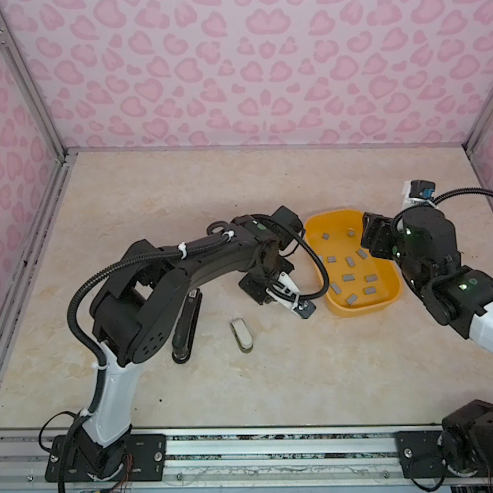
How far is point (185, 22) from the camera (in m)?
0.984
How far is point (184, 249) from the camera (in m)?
0.558
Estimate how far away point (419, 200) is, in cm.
69.9
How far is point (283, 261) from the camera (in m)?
0.861
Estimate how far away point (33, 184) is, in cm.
115.2
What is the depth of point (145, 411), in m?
0.801
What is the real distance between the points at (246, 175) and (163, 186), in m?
0.228
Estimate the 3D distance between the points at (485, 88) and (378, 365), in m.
0.763
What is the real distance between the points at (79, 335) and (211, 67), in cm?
74.7
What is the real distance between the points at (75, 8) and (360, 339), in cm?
93.6
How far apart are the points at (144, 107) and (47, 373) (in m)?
0.672
